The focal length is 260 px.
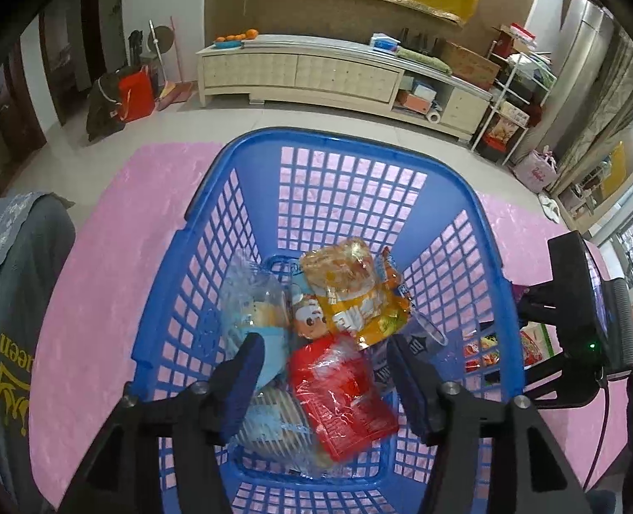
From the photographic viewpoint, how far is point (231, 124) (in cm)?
110.1

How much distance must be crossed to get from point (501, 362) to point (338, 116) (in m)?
1.37

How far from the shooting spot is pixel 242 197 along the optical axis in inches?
6.57

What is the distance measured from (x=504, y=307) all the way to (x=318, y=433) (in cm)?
12.4

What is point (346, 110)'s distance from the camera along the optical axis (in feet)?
4.15

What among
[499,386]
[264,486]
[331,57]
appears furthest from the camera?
[331,57]

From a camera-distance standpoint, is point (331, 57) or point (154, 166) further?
point (331, 57)

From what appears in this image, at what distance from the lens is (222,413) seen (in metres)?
0.06

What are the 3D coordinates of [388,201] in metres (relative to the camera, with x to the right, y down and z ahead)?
(0.056, -0.044, 0.191)

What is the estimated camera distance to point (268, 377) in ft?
0.44

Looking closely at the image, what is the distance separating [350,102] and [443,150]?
1.834 ft

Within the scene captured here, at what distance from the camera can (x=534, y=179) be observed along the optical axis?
1.12 metres

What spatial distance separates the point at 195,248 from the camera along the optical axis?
0.11 metres

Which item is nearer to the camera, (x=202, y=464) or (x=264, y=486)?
(x=202, y=464)

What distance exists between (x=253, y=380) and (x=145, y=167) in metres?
0.36

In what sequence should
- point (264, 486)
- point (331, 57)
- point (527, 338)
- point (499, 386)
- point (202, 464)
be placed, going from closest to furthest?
point (202, 464) → point (499, 386) → point (264, 486) → point (527, 338) → point (331, 57)

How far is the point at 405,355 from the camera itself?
92 millimetres

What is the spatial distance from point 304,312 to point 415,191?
12.2 cm

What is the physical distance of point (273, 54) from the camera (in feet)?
3.15

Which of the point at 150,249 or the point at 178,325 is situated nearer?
the point at 178,325

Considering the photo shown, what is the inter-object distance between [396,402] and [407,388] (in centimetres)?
12.0

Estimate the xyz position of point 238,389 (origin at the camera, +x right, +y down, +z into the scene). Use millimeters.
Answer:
(-28, 46, 78)

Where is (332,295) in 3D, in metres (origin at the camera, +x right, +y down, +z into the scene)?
(0.011, 0.028, 0.186)
